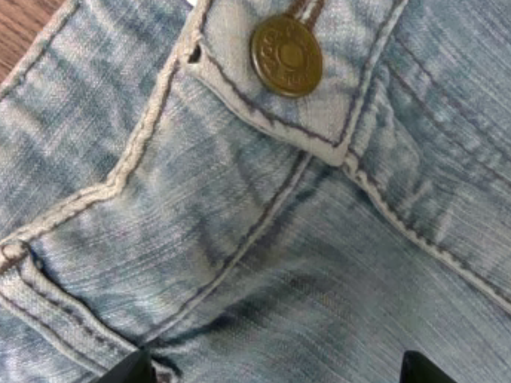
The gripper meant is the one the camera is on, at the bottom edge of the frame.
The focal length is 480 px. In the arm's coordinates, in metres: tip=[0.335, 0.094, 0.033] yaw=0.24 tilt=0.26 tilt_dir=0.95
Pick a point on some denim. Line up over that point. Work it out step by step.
Denim: pixel (480, 210)
Where the gripper would land: (243, 266)
Error right in the image ≈ 0.079 m
Error up in the image ≈ 0.014 m
Image right, in the arm's axes = (cos(yaw), sin(yaw)) = (cos(0.24), sin(0.24)) = (0.971, 0.238)
Image up, in the arm's axes = (-sin(yaw), cos(yaw)) = (-0.238, 0.971)
Move = error right × image right + error up × image up = 0.079 × (0.971, 0.238) + 0.014 × (-0.238, 0.971) = (0.073, 0.032) m
Goal = tip + move = (0.335, 0.094) + (0.073, 0.032) = (0.408, 0.126) m
Length of the move = √(0.073² + 0.032²) = 0.080 m
Lined up before the move (within 0.02 m)? 0.080 ≥ 0.02, so no
